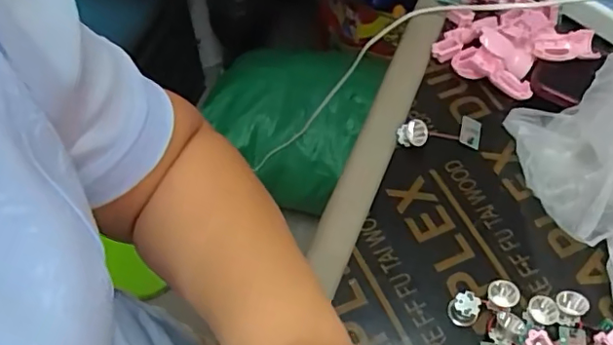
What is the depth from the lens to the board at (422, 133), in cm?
49.8
